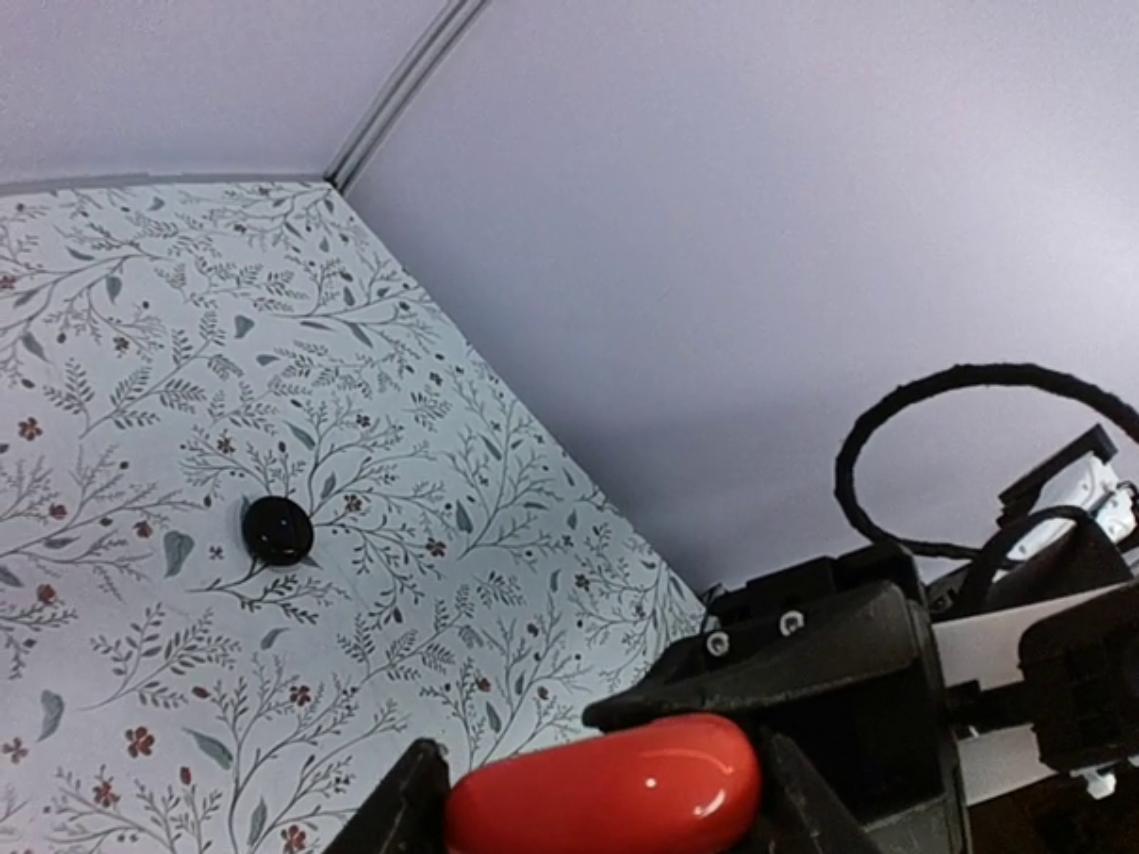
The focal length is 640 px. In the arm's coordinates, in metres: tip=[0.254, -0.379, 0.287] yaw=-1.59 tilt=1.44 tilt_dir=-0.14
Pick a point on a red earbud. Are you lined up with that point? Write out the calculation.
Red earbud: pixel (617, 809)
Where the gripper would land if lowered straight down: (599, 769)
Error right in the image ≈ -0.012 m, ignoring height (the point only appears right of the landing spot because of the viewpoint)
Error up in the image ≈ -0.015 m
Image right, in the arm's axes = (cos(yaw), sin(yaw)) = (cos(-1.59), sin(-1.59)) = (-0.019, -1.000)
Image up, in the arm's axes = (-sin(yaw), cos(yaw)) = (1.000, -0.019)
Move = error right × image right + error up × image up = -0.012 × (-0.019, -1.000) + (-0.015) × (1.000, -0.019) = (-0.015, 0.012) m
New position = tip + move = (0.254, -0.379) + (-0.015, 0.012) = (0.239, -0.367) m
Length of the move = √((-0.015)² + 0.012²) = 0.019 m
Lined up (within 0.02 m)? 0.019 < 0.02, so yes
